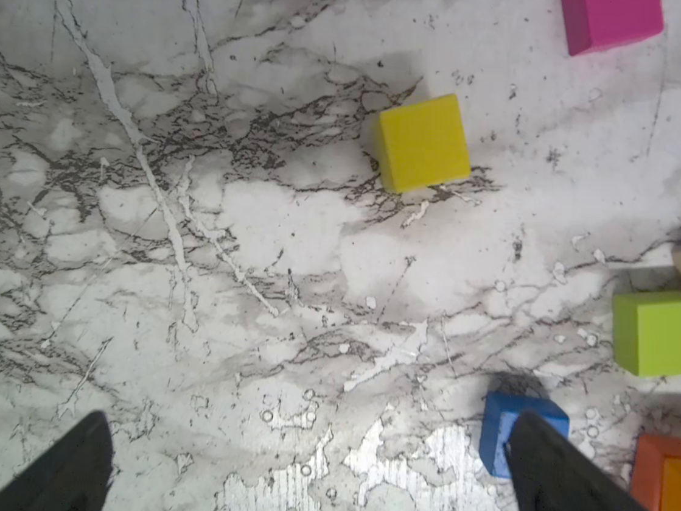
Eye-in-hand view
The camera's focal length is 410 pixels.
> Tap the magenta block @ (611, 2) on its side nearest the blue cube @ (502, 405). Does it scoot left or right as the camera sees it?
right
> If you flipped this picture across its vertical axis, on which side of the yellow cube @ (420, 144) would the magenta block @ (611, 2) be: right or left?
left
